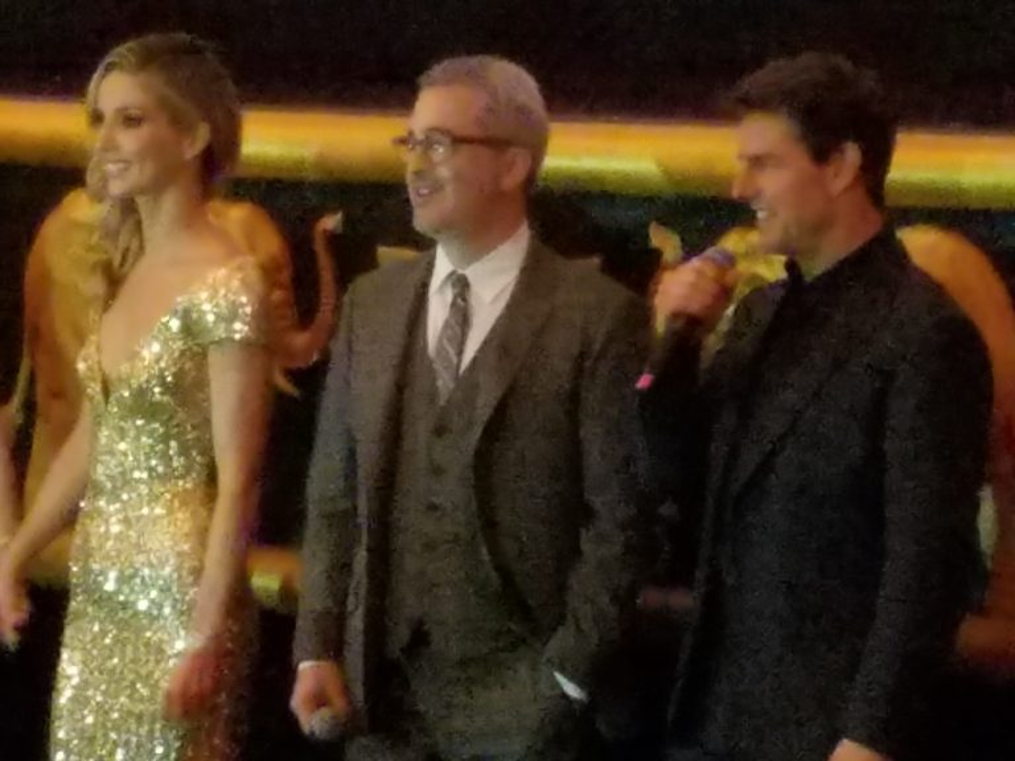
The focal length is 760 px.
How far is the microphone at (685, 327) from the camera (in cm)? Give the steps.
Edges: (721, 246), (637, 390)
Real span across the view ≈ 22.6 cm
Span in pixels = √((721 − 637)² + (390 − 246)²) = 167 px
Distance = focal length × real span / span in pixels = 760 × 22.6 / 167 = 102.9 cm
